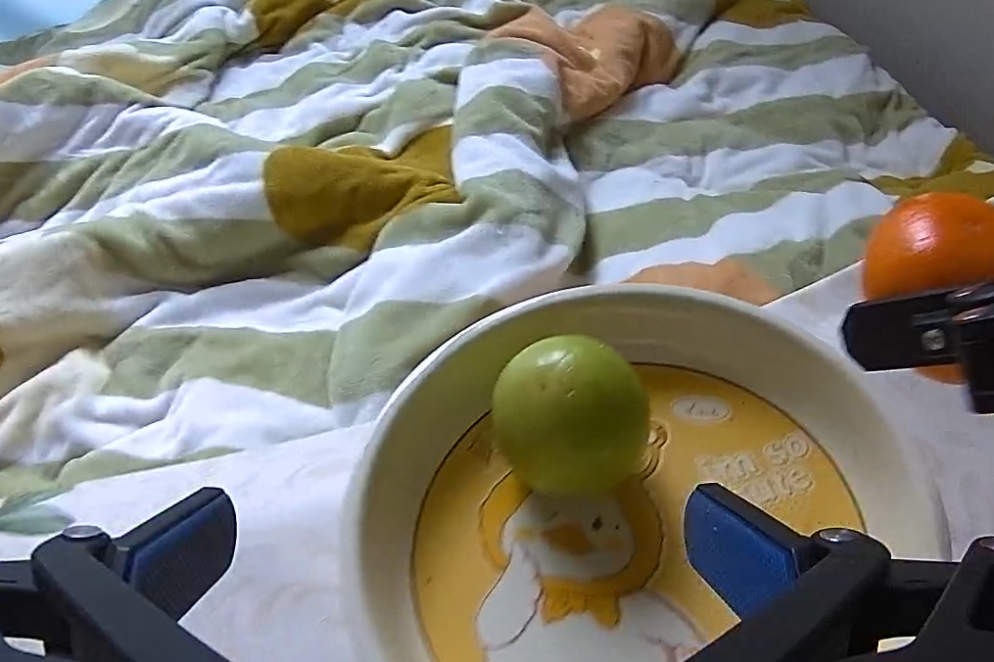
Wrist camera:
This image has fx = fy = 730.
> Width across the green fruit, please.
5.0 centimetres
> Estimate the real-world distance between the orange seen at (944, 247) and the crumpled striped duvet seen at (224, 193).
54.6 centimetres
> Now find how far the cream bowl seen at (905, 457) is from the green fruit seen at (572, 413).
12.0 centimetres
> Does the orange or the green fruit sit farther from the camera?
the green fruit
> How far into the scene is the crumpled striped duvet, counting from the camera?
58.9 centimetres
